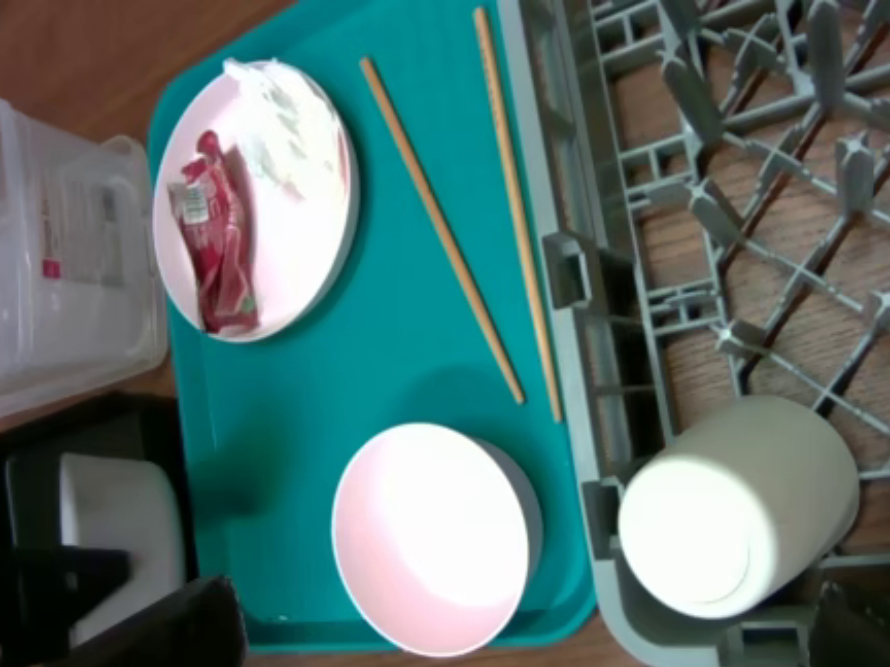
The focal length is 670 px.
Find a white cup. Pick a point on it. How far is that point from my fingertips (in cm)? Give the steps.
Where the fingertips would meet: pixel (522, 613), depth ≈ 9.5 cm
White cup: pixel (742, 501), depth ≈ 20.9 cm
Ahead = object depth − fingertip depth = 20.9 − 9.5 = 11.4 cm
Right of the fingertips ≈ 6.9 cm
Down from the fingertips ≈ 0.7 cm
Straight-line distance = √(ahead² + right² + down²) = √(11.4² + 6.9² + 0.7²) = 13.3 cm
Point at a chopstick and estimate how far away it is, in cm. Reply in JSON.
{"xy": [367, 62], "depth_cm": 42.0}
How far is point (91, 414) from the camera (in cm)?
52.4
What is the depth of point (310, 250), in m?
0.436
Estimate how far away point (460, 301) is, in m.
0.391
